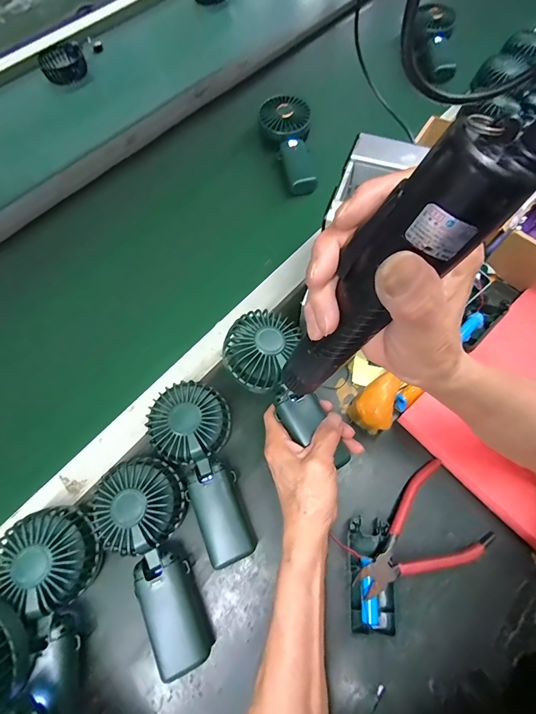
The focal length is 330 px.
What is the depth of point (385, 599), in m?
0.300
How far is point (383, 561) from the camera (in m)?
0.309
